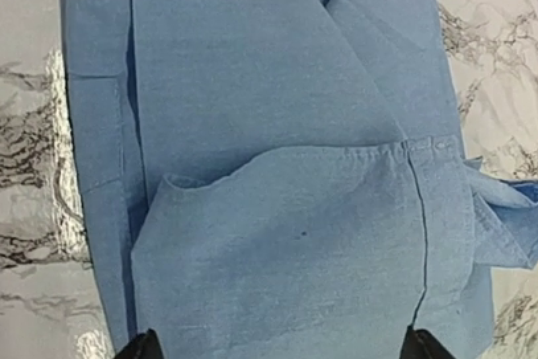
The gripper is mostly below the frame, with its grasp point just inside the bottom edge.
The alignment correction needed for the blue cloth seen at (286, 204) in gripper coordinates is 0.2 cm to the right and 3.1 cm down.
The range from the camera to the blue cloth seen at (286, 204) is 20.2 cm.
